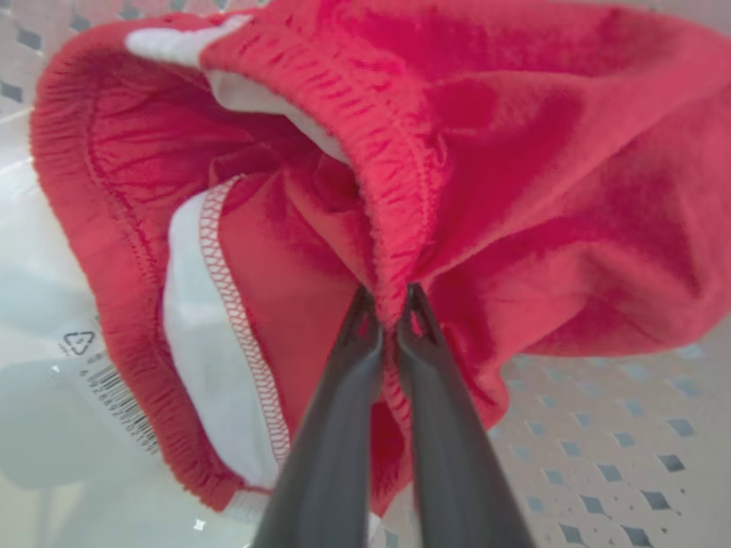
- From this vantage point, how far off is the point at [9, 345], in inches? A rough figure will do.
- 5 in from the camera.
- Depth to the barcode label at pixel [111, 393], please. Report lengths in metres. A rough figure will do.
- It's about 0.14 m away.
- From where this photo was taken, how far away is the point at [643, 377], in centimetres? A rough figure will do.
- About 11 cm from the camera.
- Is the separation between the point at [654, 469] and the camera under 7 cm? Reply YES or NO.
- NO.
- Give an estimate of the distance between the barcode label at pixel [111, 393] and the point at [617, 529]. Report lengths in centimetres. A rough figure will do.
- The distance is about 18 cm.
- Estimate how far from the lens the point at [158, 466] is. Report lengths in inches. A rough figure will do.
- Estimated at 6 in.
